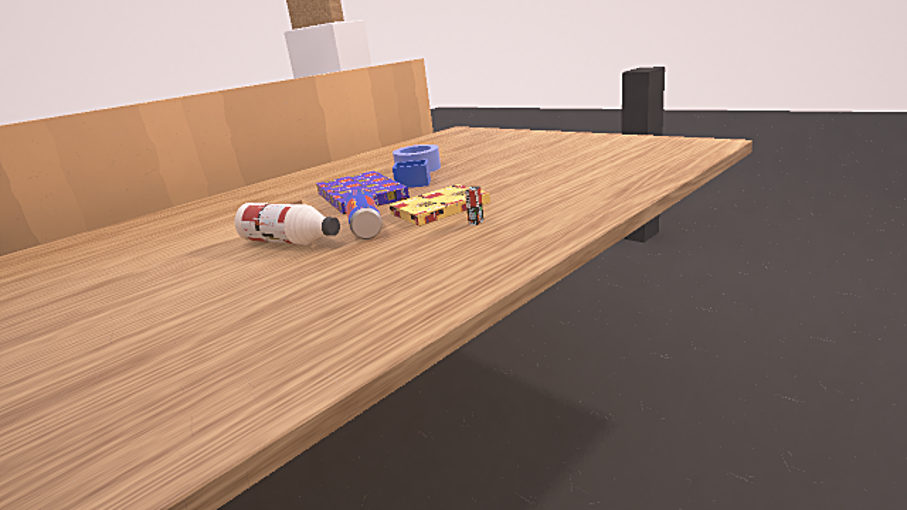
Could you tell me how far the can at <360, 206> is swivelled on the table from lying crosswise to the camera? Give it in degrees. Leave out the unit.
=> 76
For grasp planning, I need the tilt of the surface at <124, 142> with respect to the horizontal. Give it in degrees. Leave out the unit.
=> 90
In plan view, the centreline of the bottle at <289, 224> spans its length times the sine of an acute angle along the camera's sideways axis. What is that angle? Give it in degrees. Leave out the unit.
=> 62
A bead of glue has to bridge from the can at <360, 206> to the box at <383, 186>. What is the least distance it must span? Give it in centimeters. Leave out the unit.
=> 3.2
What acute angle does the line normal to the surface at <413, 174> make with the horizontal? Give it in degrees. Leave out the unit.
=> 0
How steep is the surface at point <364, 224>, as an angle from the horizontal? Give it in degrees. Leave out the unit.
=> 90
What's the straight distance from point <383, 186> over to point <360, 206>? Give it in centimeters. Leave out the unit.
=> 22.3
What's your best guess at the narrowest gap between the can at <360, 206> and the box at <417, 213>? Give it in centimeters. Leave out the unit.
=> 2.6
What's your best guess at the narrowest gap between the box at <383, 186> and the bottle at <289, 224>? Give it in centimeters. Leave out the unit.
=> 10.4
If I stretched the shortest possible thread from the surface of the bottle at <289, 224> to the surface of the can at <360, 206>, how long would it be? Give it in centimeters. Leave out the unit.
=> 1.5
